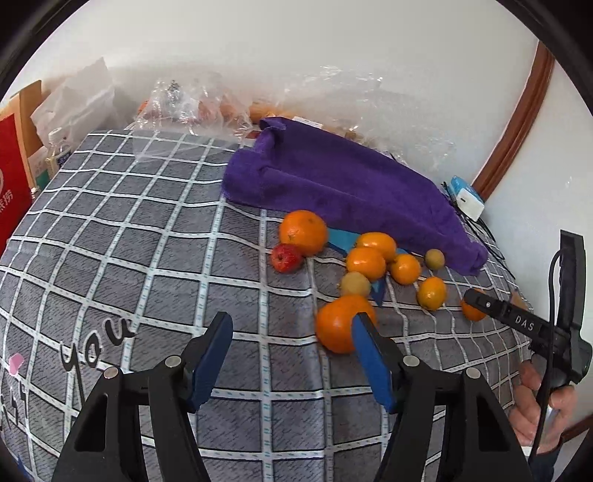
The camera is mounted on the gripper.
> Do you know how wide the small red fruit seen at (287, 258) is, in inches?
1.0 inches.
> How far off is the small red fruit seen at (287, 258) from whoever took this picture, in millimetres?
170 millimetres.
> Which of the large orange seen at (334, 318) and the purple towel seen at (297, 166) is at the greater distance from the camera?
The purple towel.
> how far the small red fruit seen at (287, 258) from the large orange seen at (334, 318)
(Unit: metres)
0.059 metres.
